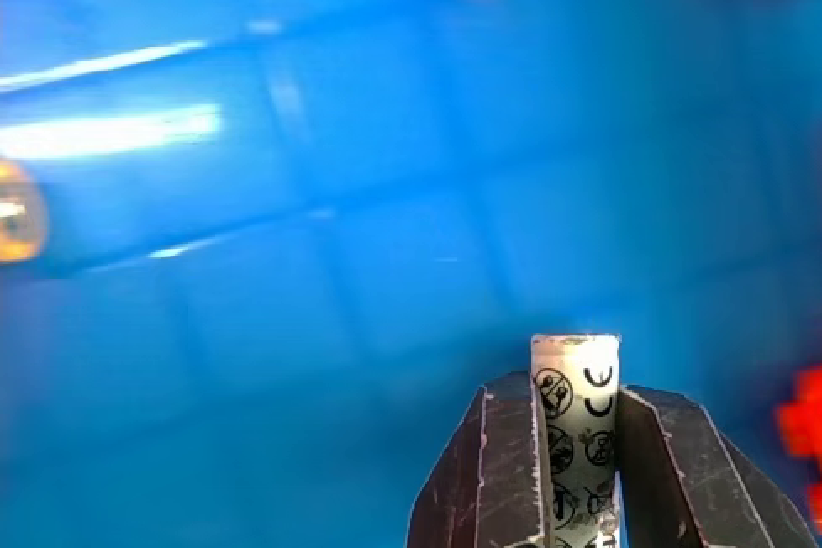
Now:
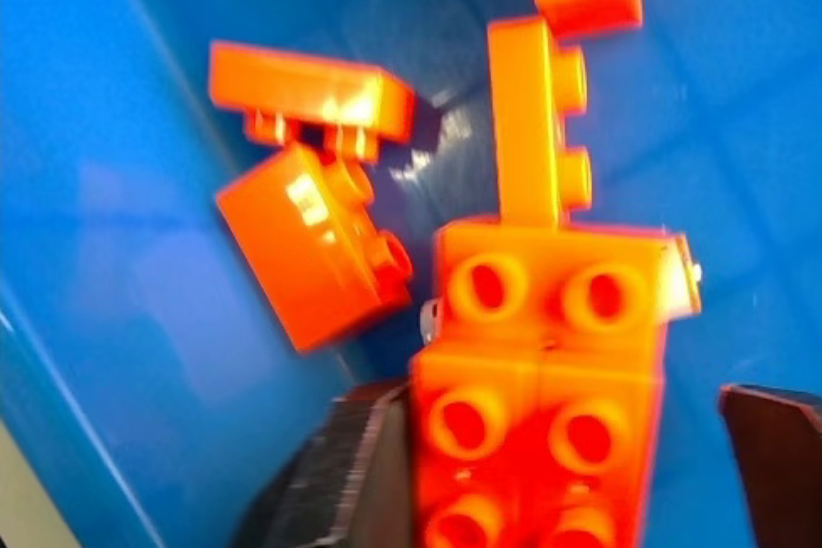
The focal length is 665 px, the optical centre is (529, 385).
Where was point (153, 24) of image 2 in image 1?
out of view
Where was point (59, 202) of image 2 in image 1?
out of view
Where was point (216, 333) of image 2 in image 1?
out of view
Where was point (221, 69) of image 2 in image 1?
out of view
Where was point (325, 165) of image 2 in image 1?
out of view
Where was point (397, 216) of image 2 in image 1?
out of view
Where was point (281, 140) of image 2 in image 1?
out of view
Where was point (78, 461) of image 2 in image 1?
out of view
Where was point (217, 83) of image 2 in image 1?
out of view
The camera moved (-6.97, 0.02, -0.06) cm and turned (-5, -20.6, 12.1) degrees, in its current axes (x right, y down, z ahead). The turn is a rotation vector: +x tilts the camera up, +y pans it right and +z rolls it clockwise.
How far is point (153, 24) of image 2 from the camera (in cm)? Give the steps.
Same point in image 1: out of view, so can't triangulate
Depth ≈ 12.4 cm
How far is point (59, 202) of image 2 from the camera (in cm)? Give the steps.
Same point in image 1: out of view, so can't triangulate
Depth ≈ 8.7 cm
